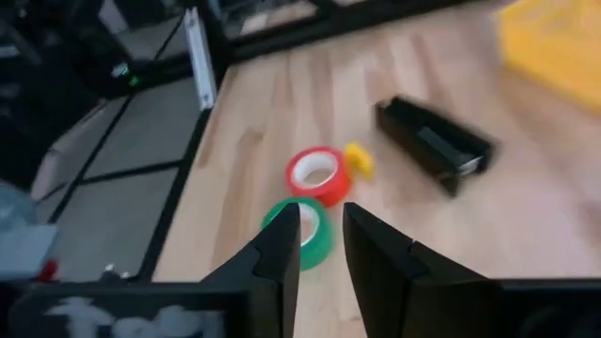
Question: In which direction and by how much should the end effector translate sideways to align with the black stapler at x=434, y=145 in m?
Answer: right by 0.108

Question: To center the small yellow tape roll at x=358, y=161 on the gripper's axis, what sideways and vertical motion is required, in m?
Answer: right by 0.048 / down by 0.043

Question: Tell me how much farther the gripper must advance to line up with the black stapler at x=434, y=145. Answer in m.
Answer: 0.162

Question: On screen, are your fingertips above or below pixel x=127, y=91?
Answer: below

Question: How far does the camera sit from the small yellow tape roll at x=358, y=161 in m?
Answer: 0.300

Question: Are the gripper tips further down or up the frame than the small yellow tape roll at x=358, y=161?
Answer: down

